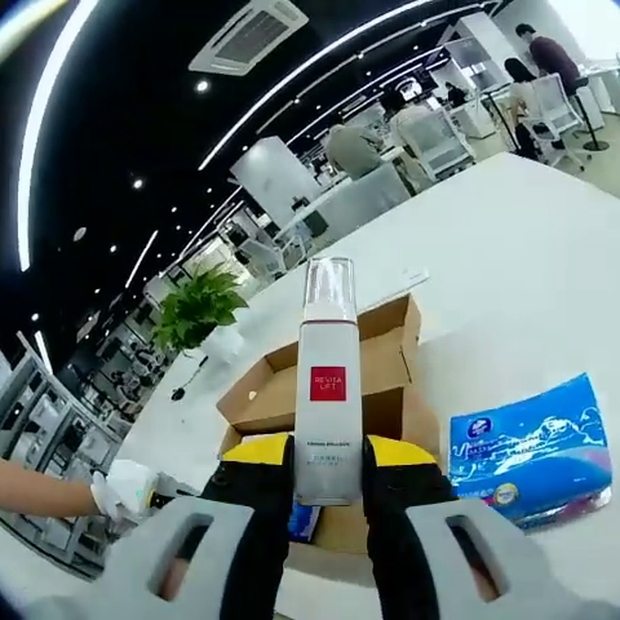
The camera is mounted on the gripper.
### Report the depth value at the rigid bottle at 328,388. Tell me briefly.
About 0.110 m from the camera.

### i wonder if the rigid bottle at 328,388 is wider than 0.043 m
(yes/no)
no

